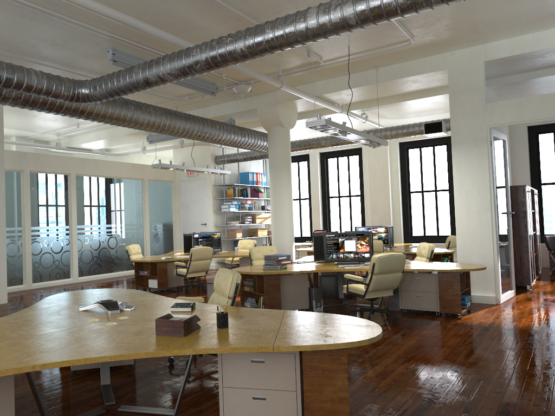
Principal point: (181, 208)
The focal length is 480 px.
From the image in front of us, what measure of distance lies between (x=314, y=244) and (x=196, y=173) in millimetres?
8029

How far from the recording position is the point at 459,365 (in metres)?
4.90

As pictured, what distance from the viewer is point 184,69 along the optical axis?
233 inches

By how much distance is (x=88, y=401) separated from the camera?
13.9 ft

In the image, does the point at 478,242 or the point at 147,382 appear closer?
the point at 147,382

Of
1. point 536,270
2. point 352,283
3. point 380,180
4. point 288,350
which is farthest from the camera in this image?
point 380,180

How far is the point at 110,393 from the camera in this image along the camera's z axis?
4350 mm

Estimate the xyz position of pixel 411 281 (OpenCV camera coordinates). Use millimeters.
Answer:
(3606, 1159, 7531)

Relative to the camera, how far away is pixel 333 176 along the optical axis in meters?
23.2

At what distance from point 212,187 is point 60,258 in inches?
218

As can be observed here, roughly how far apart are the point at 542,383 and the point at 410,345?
4.87ft

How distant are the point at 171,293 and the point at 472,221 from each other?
5.99 m

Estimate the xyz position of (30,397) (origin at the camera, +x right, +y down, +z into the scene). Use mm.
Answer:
(-1376, 1728, 4385)

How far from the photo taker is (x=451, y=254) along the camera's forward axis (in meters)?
10.8

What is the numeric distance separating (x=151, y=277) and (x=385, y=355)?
664cm

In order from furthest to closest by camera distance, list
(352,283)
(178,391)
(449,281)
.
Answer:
(352,283) > (449,281) > (178,391)

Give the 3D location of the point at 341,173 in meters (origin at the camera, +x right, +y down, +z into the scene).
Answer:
(7.68, -1.68, 23.12)

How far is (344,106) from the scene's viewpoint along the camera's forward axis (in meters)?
11.3

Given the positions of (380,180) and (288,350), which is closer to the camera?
(288,350)

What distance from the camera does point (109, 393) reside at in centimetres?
435

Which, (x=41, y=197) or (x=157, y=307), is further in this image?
(x=41, y=197)

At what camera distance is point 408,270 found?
7235 mm

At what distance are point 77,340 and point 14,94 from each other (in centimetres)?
455
